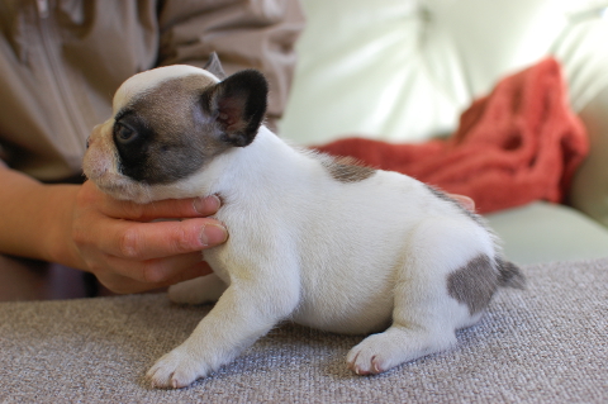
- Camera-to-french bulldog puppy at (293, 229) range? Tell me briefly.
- Around 47.3 centimeters.
